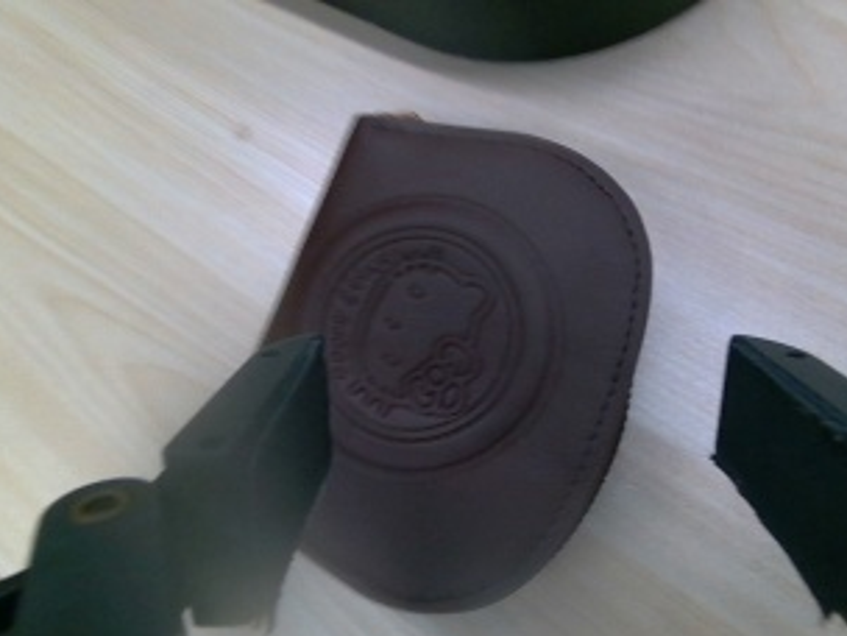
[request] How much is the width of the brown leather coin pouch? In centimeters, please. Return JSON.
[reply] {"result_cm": 8.4}
